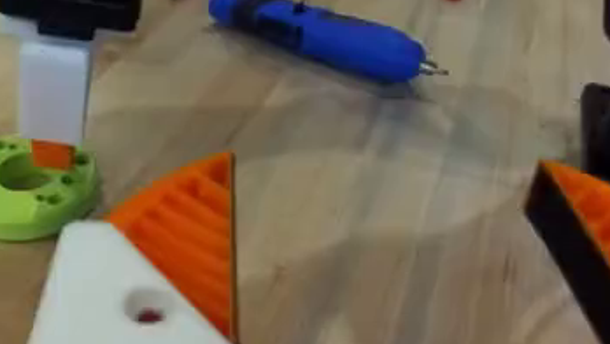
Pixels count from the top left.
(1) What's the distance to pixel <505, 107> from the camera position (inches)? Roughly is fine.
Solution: Approximately 22 in.
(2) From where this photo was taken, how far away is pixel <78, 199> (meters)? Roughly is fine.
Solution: Looks like 0.38 m.
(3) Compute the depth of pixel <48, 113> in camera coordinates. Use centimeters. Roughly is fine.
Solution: 32 cm or so.
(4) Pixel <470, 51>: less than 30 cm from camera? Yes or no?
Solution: No.
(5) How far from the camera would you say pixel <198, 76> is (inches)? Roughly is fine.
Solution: Approximately 21 in.
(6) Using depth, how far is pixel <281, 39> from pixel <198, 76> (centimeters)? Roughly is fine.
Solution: About 9 cm.
